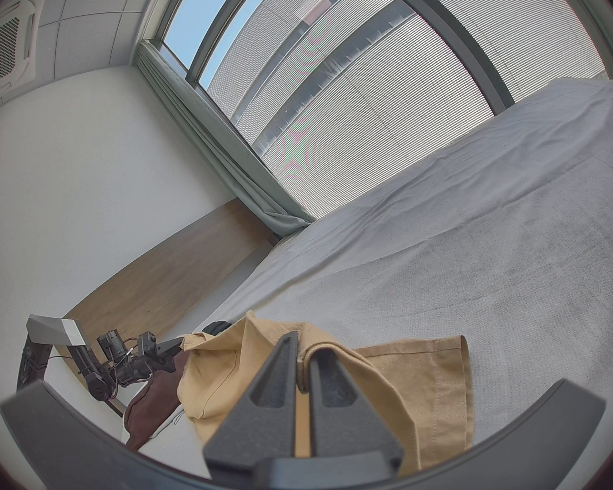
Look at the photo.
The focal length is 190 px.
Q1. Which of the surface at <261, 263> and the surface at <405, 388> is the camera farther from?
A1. the surface at <261, 263>

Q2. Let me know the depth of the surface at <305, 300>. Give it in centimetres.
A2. roughly 42 cm

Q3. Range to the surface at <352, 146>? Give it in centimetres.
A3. roughly 99 cm

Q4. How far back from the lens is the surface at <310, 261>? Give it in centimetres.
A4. roughly 62 cm

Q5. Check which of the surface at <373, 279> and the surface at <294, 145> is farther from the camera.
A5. the surface at <294, 145>

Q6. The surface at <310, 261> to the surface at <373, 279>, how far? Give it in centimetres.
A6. roughly 32 cm

